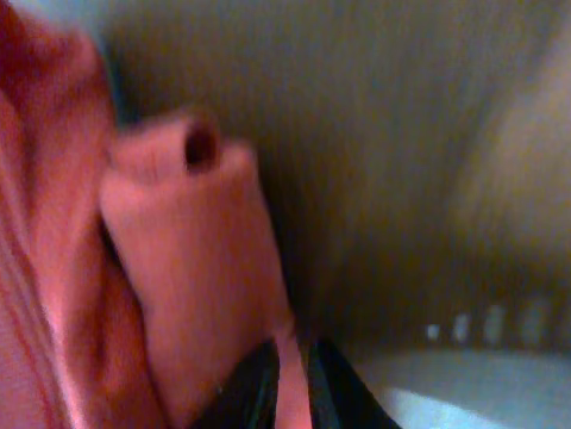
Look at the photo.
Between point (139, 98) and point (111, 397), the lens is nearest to point (111, 397).
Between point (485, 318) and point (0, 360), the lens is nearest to point (485, 318).
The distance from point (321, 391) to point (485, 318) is 1.2 in.
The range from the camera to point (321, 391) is 2.7 in.
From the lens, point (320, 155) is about 2.9 in away.
